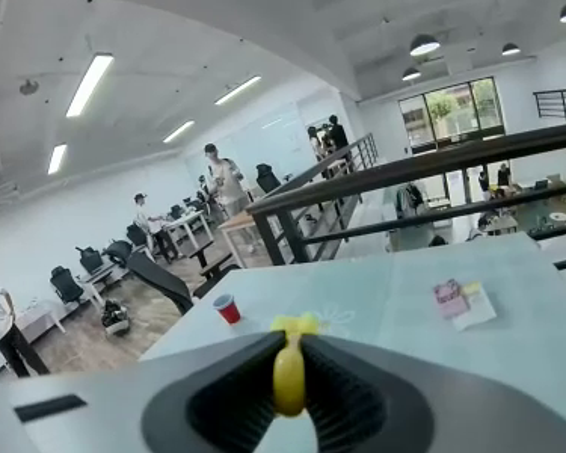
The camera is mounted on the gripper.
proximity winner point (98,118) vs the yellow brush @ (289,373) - the yellow brush @ (289,373)
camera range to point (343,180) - 0.85 m
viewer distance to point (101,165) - 4.40 m
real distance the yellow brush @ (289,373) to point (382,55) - 6.79 m
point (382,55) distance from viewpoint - 4.63 m
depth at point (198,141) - 5.80 m
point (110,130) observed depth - 4.27 m
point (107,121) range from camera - 3.90 m
